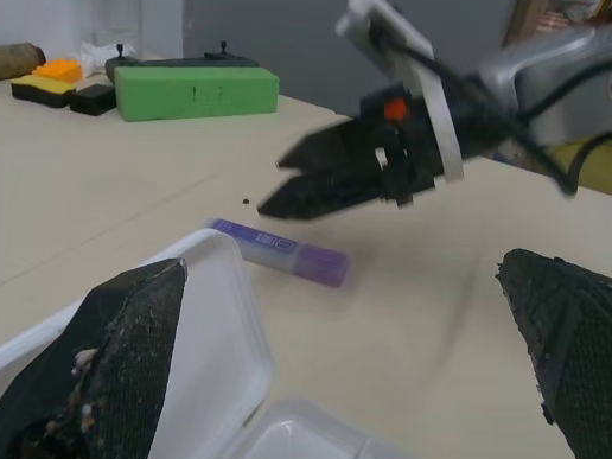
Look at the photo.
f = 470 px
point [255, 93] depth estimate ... 24.7 inches.
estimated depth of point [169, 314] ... 3.7 inches.
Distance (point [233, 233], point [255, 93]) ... 13.0 inches.
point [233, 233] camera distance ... 14.0 inches.
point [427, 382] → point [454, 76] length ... 6.8 inches.
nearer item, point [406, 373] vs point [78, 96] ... Point [406, 373].
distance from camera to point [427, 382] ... 10.8 inches.
